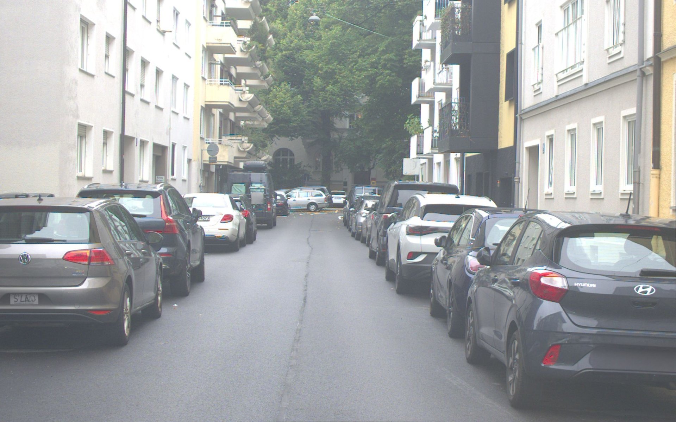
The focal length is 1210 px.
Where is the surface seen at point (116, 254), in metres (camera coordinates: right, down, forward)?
(-2.11, 0.46, 11.63)

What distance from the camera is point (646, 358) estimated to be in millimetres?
8590

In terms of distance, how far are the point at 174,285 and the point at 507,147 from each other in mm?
20617

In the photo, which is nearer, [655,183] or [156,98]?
[655,183]

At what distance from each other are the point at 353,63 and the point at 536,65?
3464cm

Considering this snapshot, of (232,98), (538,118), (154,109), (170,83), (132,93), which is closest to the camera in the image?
(538,118)

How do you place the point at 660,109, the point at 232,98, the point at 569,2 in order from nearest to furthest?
1. the point at 660,109
2. the point at 569,2
3. the point at 232,98

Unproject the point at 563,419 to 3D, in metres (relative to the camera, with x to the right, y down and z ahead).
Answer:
(1.65, 1.53, 8.76)

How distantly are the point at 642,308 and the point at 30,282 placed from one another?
5.72 m

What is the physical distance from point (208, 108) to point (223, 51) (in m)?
5.72

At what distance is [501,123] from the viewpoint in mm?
36522

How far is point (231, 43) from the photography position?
58.7 m

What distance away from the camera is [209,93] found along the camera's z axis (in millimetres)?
56382

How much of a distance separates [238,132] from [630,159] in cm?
5026

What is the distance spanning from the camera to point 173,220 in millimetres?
16992

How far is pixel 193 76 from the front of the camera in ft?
171

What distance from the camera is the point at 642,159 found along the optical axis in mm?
21852

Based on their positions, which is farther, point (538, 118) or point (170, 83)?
point (170, 83)

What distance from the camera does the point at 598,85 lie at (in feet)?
81.7

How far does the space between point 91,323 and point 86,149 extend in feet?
68.3

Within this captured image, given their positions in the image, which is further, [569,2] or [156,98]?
[156,98]

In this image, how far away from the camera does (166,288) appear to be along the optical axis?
14.4m

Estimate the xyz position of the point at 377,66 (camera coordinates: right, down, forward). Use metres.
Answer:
(2.28, -7.64, 66.00)
